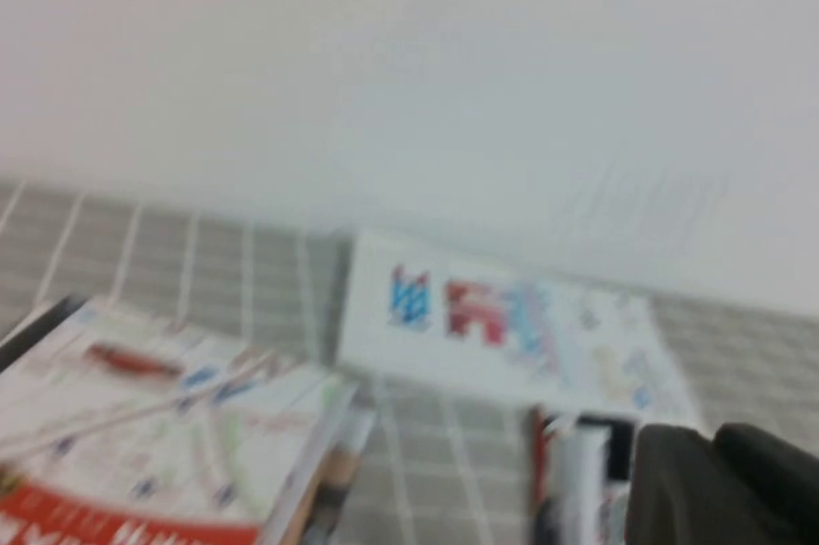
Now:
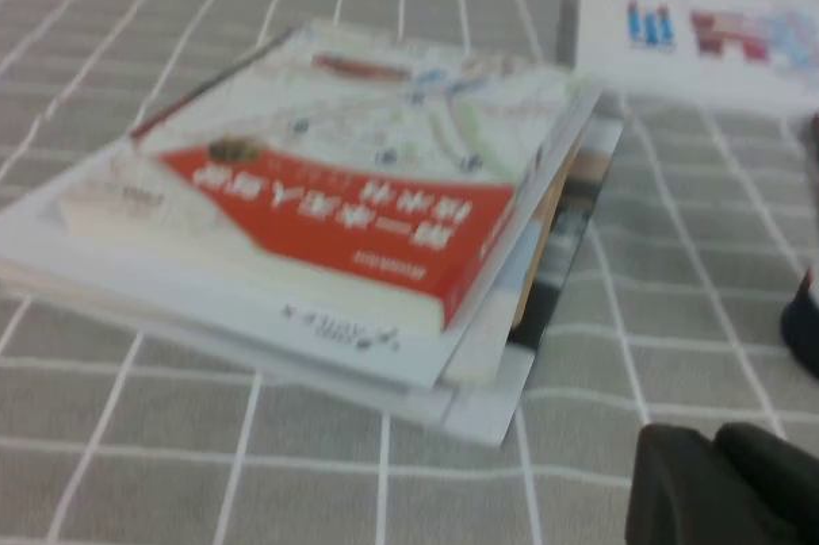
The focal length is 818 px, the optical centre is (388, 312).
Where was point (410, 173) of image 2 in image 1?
[165, 510]
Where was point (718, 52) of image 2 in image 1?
[462, 332]
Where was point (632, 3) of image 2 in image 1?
[399, 268]
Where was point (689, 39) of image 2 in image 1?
[441, 316]
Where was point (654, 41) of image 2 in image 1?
[410, 317]
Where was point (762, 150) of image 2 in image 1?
[488, 445]
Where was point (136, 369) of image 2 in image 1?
out of view
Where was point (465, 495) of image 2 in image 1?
out of view
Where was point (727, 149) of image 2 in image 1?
[459, 443]
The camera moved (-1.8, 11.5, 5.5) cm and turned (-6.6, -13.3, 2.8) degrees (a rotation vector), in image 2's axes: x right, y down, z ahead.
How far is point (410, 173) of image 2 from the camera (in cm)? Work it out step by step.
In image 1: (165, 510)
Lens distortion: small
Corrected for the turn = (165, 510) rotated by (6.6, 13.3, -2.8) degrees = (370, 413)
Disparity in y = 413 − 173 = 240 px
Pixels from centre = 413 − 312 = 101 px
Depth = (focal length × move down − pixels from centre × move ahead) / disparity = (818 × 11.5 − 101 × 5.5) / 240 = (9407 − 555.5) / 240 = 8851.5 / 240 = 36.9 cm
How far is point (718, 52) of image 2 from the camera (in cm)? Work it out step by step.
In image 1: (462, 332)
Lens distortion: small
Corrected for the turn = (462, 332) rotated by (6.6, 13.3, -2.8) degrees = (661, 227)
Disparity in y = 227 − 52 = 175 px
Pixels from centre = 227 − 312 = -85 px
Depth = (focal length × move down − pixels from centre × move ahead) / disparity = (818 × 11.5 − (-85) × 5.5) / 175 = (9407 − (-467.5)) / 175 = 9874.5 / 175 = 56.4 cm
